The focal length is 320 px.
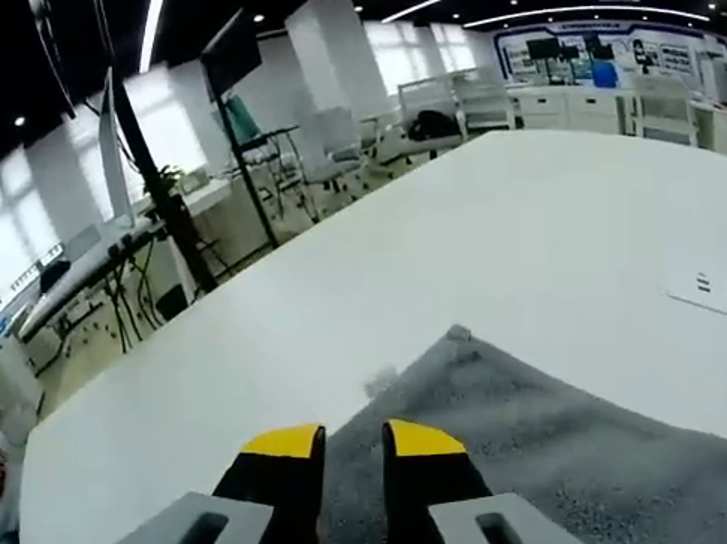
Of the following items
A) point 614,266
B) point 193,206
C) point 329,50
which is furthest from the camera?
point 329,50

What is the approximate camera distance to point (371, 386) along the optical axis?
0.622ft

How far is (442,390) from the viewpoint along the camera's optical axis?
0.169 m

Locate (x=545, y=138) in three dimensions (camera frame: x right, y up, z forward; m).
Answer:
(0.419, 0.307, 0.596)

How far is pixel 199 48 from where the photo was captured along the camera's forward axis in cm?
330.7

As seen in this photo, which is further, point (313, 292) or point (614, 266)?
point (313, 292)

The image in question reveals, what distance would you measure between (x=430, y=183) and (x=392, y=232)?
17.5cm

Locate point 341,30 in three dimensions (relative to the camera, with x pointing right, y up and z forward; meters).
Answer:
(-0.229, 3.266, 3.372)

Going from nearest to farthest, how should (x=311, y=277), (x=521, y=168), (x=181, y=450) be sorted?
(x=181, y=450) < (x=311, y=277) < (x=521, y=168)

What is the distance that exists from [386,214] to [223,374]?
0.297 meters

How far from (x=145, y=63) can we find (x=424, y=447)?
15.597 feet

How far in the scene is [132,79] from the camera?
9.375ft

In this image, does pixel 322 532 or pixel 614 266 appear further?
pixel 614 266

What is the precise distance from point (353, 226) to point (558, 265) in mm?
272

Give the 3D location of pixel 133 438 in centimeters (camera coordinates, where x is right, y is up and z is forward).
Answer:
(-19.2, -14.0, 18.8)

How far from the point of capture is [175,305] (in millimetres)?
1705

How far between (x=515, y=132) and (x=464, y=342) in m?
0.740

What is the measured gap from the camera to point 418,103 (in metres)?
2.410

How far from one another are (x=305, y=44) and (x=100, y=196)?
11.145ft

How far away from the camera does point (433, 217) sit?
37.8cm

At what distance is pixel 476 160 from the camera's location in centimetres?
55.1

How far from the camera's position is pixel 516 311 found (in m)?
0.204

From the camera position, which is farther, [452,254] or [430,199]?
[430,199]
